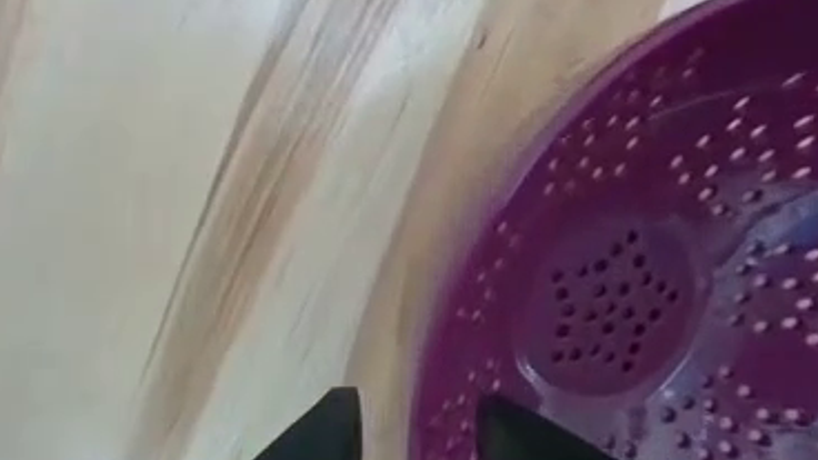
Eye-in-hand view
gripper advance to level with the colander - 7.0 centimeters
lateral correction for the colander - 8.8 centimeters right
